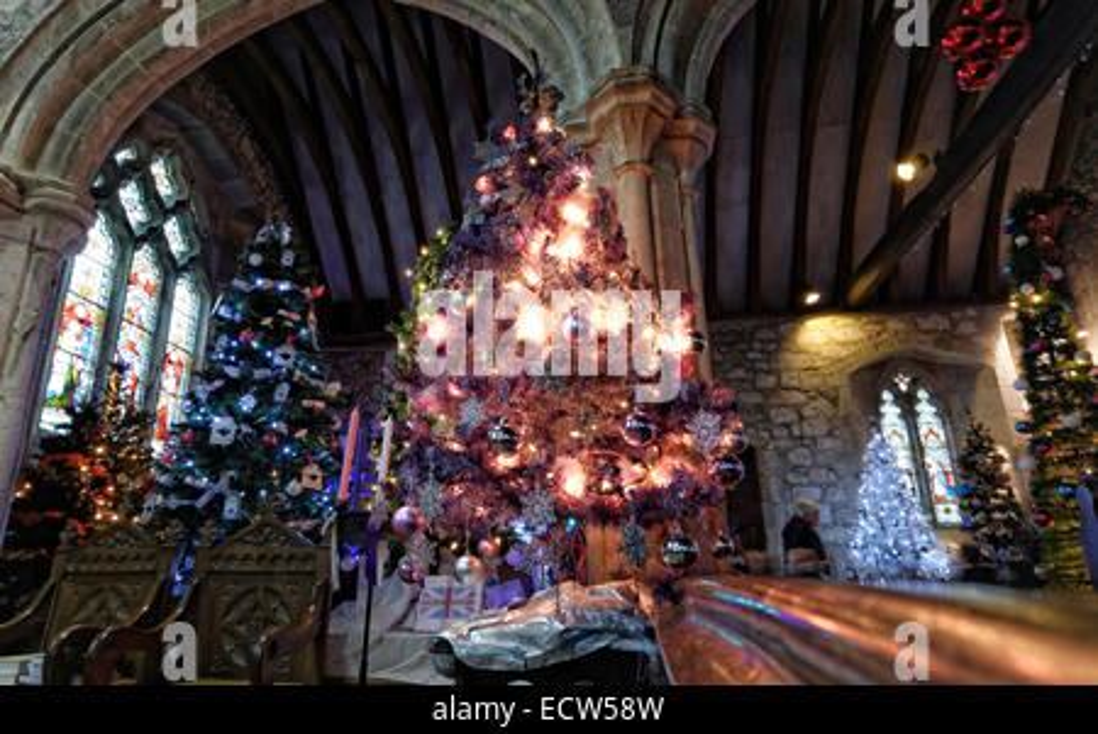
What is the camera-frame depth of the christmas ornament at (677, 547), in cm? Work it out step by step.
Opposite edges: (679, 525), (679, 569)
Physical span across the view ~ 14.9 cm
Span in pixels = 569 - 525 = 44 px
Focal length ~ 570 px
Distance = focal length * physical span / span in pixels = 570 * 14.9 / 44 = 193.0 cm
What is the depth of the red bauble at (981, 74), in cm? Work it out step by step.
Opposite edges: (954, 71), (1000, 71)
Physical span across the view ~ 23.3 cm
Span in pixels = 1000 - 954 = 46 px
Distance = focal length * physical span / span in pixels = 570 * 23.3 / 46 = 288.7 cm
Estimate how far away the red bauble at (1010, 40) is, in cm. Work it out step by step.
Opposite edges: (1010, 18), (1010, 58)
Physical span across the view ~ 19.3 cm
Span in pixels = 58 - 18 = 40 px
Distance = focal length * physical span / span in pixels = 570 * 19.3 / 40 = 275.0 cm
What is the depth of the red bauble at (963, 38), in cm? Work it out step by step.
Opposite edges: (941, 39), (986, 39)
Physical span across the view ~ 22.2 cm
Span in pixels = 986 - 941 = 45 px
Distance = focal length * physical span / span in pixels = 570 * 22.2 / 45 = 281.2 cm
